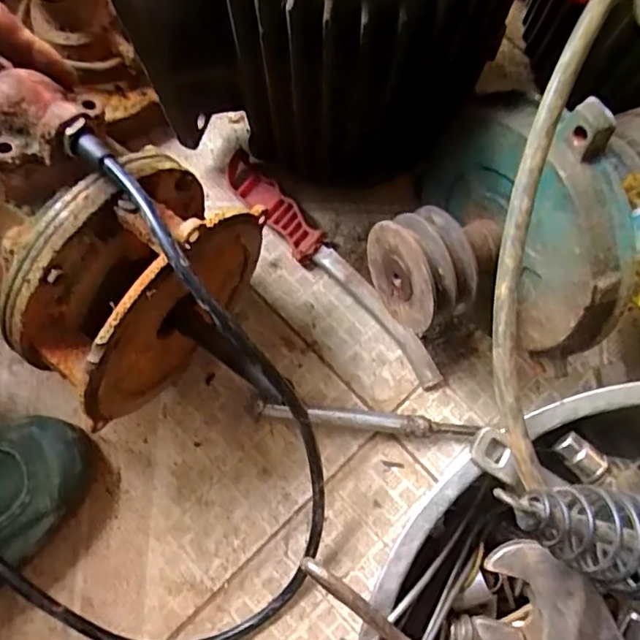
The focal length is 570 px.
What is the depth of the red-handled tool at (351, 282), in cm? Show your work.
Edge pixels: (230, 158), (441, 383)
Physical size parallel to the image plane ≈ 23.1 cm
Size in the image = √((441 − 230)² + (383 − 158)²) = 308 px
Distance from the camera = focal length × physical size / size in the image = 570 × 23.1 / 308 = 42.8 cm
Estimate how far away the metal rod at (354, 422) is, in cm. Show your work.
Edge pixels: (257, 406), (476, 433)
Physical size parallel to the image plane ≈ 15.5 cm
Size in the image = √((476 − 257)² + (433 − 406)²) = 221 px
Distance from the camera = focal length × physical size / size in the image = 570 × 15.5 / 221 = 40.0 cm
